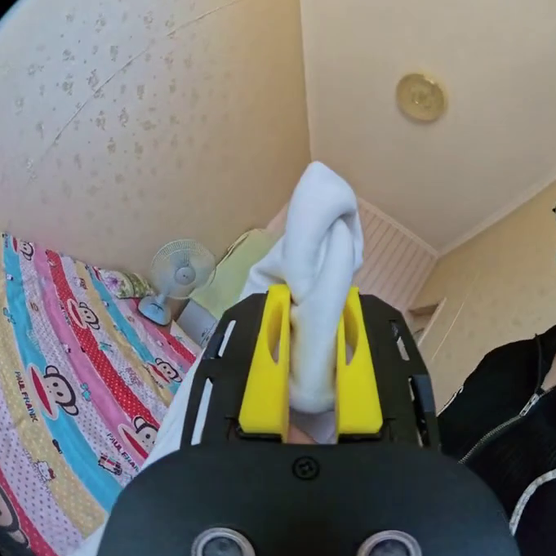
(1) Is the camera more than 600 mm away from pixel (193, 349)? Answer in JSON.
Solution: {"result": true}
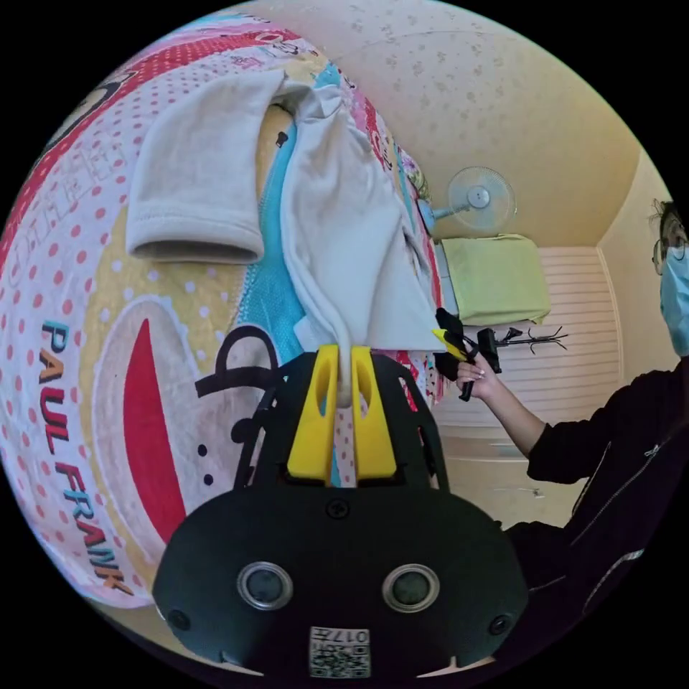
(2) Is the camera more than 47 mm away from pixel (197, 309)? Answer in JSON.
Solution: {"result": true}
